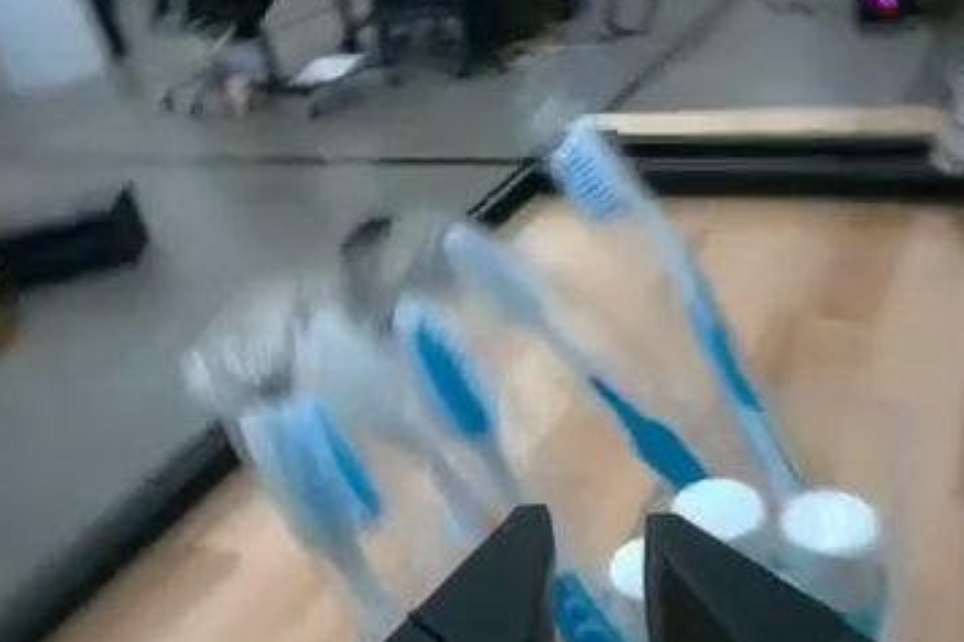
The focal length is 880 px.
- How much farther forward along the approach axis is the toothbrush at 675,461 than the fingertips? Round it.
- 10 in
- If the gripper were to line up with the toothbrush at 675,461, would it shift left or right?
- right
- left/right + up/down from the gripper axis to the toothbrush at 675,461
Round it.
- right 2 in, down 4 in
